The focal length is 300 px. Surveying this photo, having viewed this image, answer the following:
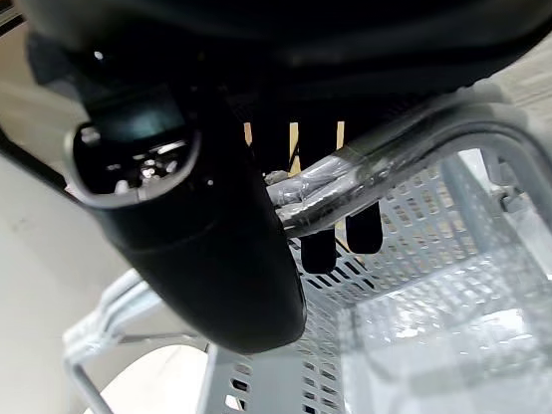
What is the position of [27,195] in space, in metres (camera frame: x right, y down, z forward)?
(-0.716, -0.032, 0.907)

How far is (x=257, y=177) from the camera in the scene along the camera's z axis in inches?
2.56

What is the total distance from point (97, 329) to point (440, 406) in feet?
0.968

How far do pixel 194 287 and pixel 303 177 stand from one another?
4.5cm

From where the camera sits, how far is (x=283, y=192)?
8.9cm

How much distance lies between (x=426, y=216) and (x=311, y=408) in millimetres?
228

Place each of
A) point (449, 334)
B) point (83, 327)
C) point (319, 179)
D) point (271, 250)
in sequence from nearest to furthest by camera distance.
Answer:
point (271, 250) < point (319, 179) < point (83, 327) < point (449, 334)

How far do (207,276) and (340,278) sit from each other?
0.306 metres

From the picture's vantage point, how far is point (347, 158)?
86 mm

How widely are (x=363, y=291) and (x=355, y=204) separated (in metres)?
0.300

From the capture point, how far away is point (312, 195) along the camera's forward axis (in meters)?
0.086

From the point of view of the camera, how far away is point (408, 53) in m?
0.051

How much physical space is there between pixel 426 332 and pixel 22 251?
1.017m

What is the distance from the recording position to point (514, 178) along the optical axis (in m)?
0.104

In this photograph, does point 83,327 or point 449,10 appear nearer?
point 449,10

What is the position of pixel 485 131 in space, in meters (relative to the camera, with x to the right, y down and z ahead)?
(0.058, -0.021, 0.081)

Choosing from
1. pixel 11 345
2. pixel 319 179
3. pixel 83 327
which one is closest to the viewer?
pixel 319 179

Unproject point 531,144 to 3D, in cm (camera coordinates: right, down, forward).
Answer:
(8.0, -2.0, 9.0)

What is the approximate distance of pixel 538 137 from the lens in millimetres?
91

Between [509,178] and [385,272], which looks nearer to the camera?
[509,178]

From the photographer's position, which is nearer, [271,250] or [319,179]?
[271,250]

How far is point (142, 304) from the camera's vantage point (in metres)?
0.140

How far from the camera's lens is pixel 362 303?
14.29 inches
